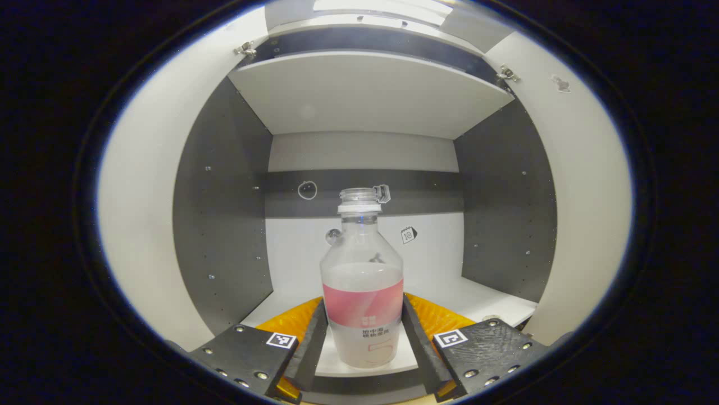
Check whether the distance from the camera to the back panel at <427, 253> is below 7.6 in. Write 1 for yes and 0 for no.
0
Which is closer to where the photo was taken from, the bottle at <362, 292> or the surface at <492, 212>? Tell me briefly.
The bottle at <362, 292>, by the look of it.
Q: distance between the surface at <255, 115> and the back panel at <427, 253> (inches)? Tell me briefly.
My estimate is 21.3 in.
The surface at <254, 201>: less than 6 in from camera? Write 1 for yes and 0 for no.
0
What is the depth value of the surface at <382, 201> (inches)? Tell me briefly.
It's roughly 16.3 in from the lens.
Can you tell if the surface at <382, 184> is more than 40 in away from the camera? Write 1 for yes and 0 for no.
0
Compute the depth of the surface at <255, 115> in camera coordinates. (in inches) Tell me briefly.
Roughly 11.2 in.
